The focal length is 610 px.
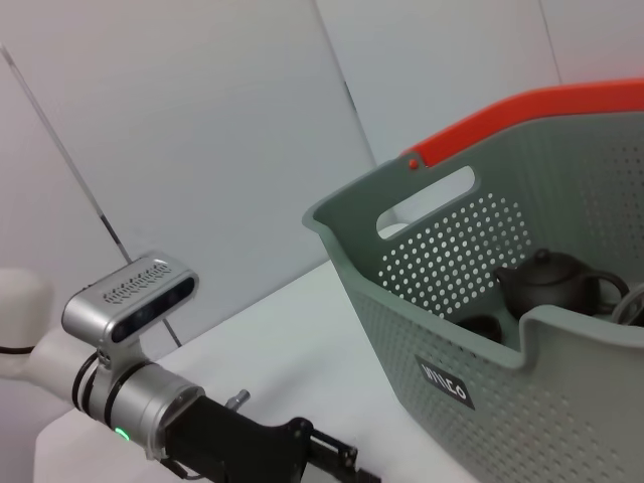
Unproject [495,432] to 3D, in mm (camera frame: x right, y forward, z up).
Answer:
(98, 360, -111)

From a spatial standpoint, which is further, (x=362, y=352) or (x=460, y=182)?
(x=460, y=182)

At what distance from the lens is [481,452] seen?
39.7cm

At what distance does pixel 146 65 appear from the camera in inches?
31.14

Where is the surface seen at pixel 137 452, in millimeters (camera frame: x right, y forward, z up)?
(-212, 682, -232)

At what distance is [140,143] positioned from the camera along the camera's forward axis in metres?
0.81

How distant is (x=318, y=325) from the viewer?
76.9 centimetres

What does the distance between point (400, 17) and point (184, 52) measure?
0.29 m

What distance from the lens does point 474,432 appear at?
390 millimetres

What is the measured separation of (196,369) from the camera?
0.80 metres

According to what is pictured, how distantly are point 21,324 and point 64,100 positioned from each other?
37.6 centimetres

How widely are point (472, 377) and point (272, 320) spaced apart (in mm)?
516

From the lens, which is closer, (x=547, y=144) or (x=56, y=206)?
(x=547, y=144)

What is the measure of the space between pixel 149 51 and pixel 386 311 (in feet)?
1.78

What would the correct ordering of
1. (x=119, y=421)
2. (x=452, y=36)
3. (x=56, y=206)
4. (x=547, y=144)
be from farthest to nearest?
(x=56, y=206) > (x=452, y=36) > (x=547, y=144) > (x=119, y=421)

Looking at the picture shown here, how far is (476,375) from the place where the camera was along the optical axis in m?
0.34

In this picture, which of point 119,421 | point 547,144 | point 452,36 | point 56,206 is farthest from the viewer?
point 56,206

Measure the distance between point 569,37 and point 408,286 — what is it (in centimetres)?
25.8

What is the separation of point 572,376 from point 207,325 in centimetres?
70.9

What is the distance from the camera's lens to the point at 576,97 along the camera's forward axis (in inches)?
20.36

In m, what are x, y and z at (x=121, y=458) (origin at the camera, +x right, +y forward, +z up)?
(-0.230, 0.684, -0.239)

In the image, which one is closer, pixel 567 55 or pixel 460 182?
pixel 567 55

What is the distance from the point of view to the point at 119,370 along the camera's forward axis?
473mm
